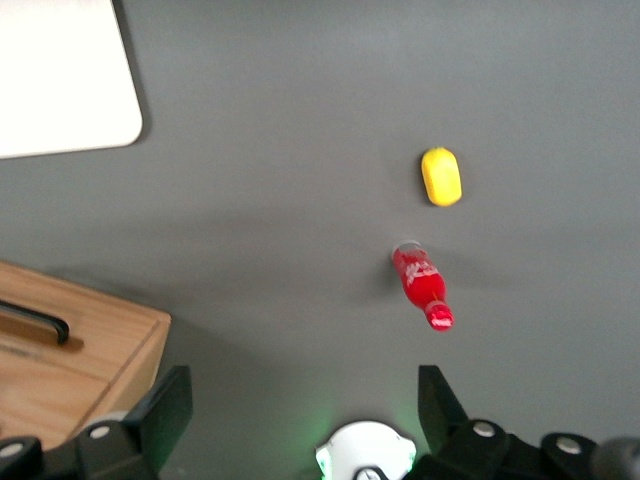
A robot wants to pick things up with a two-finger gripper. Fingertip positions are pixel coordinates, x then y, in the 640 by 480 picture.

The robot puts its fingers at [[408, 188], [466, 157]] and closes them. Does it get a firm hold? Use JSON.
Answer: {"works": true}

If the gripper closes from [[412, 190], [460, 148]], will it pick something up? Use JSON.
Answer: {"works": true}

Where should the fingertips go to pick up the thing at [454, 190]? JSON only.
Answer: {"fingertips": [[407, 183], [467, 165]]}

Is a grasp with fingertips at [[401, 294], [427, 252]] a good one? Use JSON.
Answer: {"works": false, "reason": "misses"}

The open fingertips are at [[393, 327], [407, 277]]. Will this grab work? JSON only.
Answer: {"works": false, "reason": "misses"}

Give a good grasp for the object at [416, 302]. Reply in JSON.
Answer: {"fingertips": [[413, 314], [451, 294]]}

